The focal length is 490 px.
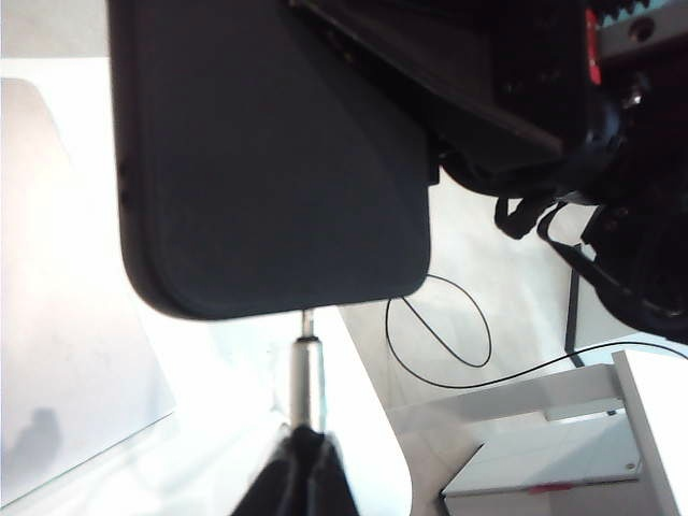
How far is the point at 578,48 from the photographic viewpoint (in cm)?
13.1

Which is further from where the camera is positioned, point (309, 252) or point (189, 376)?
point (189, 376)

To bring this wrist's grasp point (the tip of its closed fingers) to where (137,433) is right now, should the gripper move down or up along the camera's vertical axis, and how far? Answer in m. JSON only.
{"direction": "down", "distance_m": 0.063}

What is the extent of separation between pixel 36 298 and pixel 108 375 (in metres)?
0.057

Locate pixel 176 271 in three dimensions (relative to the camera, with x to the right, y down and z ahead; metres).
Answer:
(-0.029, 0.002, 0.081)

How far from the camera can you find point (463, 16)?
0.135 meters

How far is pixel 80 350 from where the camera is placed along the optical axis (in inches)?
10.77

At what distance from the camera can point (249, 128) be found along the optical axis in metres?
0.093

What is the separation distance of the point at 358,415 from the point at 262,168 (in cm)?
37.9

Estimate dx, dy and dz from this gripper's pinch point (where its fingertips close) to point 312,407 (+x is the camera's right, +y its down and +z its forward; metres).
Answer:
(0.001, -0.006, 0.008)

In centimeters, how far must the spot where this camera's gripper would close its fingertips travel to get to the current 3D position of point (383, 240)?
5.2

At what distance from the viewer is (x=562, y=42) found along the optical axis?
13.3 centimetres

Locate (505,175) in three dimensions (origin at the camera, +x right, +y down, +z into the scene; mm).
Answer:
(54, -29, 172)

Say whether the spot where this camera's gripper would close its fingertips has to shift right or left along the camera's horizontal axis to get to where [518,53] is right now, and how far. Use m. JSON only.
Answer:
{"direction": "right", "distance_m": 0.056}

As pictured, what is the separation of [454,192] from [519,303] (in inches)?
26.01

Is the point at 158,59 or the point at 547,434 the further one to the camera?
the point at 547,434

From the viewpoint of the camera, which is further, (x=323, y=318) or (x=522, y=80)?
(x=323, y=318)

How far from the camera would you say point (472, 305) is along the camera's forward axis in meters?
2.114

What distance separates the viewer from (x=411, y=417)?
1.178 metres

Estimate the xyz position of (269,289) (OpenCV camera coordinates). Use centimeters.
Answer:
(-1.6, 0.6, 9.4)

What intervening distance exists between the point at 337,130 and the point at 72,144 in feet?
0.970

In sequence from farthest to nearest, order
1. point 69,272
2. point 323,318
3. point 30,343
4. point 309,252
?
1. point 323,318
2. point 69,272
3. point 30,343
4. point 309,252

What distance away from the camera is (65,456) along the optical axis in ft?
0.825

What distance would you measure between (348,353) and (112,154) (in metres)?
0.258

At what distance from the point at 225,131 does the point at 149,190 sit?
0.061ft

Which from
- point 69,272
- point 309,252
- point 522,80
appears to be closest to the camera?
point 309,252

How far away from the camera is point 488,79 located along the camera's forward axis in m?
0.144
